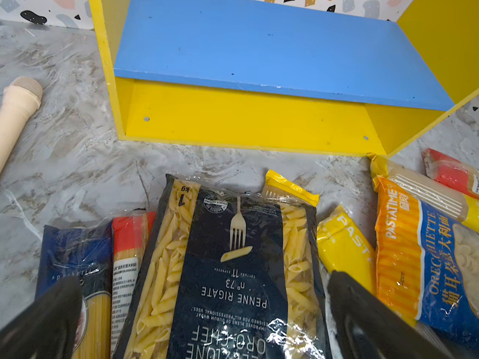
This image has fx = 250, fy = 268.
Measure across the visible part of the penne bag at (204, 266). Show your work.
Actual size ≈ 20.0 cm
Edges: (141, 266), (317, 266)
Apparent size = 317 − 141 = 176 px
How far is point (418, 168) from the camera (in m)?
0.490
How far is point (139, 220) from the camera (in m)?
0.326
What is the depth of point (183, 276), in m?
0.260
